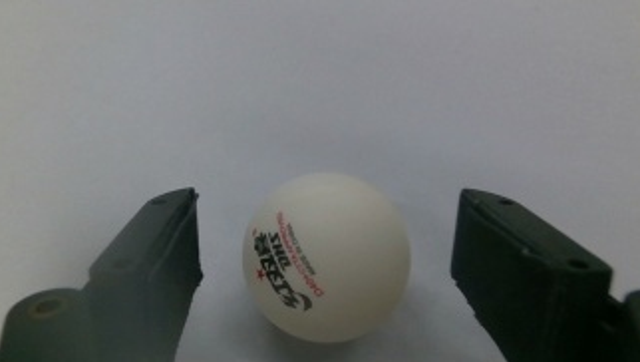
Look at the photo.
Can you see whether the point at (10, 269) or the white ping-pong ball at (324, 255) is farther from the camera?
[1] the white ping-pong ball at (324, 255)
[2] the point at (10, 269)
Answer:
2
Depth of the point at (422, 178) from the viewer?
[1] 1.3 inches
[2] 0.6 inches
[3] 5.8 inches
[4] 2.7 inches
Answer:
3
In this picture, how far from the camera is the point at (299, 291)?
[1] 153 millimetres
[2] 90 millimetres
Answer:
2
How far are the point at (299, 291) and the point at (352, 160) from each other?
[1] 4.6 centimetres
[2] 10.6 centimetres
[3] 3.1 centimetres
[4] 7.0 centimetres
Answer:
4
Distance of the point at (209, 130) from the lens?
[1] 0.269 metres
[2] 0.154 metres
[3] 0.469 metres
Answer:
2
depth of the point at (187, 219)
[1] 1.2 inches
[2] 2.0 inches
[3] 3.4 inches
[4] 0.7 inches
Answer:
3
